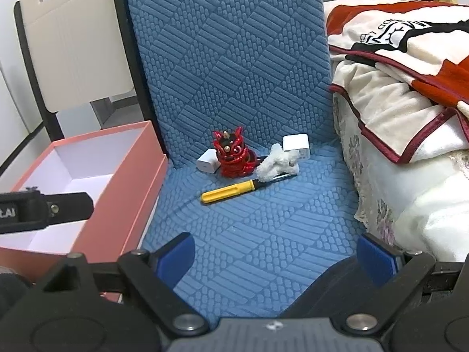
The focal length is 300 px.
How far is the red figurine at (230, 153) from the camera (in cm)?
51.8
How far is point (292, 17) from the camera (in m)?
0.476
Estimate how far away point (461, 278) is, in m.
0.068
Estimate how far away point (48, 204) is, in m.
0.126
